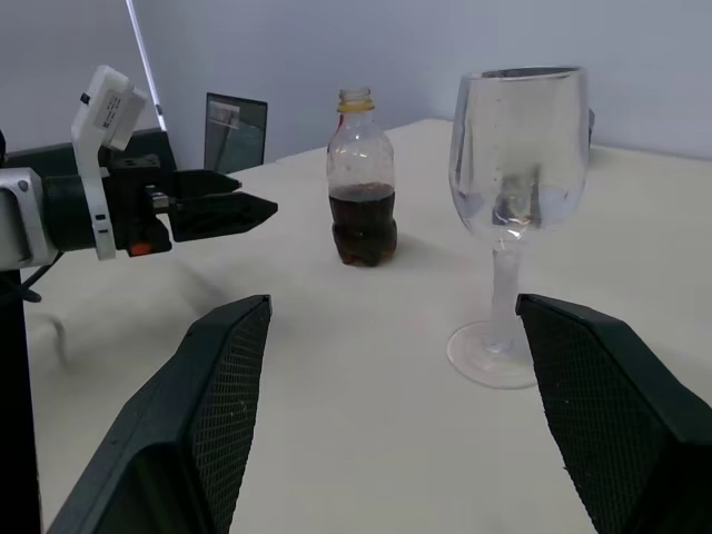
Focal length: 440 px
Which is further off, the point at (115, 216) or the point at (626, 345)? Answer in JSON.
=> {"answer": "point at (115, 216)"}
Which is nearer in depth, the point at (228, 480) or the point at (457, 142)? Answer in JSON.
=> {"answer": "point at (228, 480)"}
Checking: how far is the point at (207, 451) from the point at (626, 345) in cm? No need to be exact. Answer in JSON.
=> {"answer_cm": 7}
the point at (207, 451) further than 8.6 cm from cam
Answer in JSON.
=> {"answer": false}
